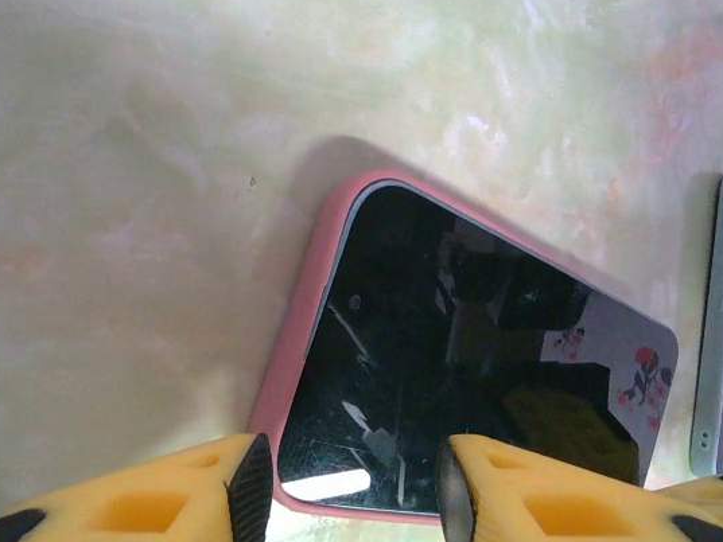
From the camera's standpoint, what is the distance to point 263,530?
9.3cm

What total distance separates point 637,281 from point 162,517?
203 millimetres

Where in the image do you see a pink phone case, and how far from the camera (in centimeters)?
(284, 390), 10.3 centimeters

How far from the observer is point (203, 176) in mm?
101

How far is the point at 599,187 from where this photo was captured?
0.625ft

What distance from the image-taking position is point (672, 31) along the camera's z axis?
21.9 centimetres

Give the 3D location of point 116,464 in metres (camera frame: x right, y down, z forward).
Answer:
(-0.044, 0.035, 0.095)

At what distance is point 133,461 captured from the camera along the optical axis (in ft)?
0.317

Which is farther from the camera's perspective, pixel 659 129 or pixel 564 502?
pixel 659 129

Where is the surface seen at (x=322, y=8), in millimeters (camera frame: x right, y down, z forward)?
(-9, -58, 115)

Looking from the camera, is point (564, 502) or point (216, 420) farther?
point (216, 420)

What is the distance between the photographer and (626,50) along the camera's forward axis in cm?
19.7

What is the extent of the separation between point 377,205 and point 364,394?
4.1 cm

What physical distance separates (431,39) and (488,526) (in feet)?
0.378

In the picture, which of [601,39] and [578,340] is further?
[601,39]

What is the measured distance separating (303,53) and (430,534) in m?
0.128

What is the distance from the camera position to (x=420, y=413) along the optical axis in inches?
4.88

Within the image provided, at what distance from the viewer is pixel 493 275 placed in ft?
0.443
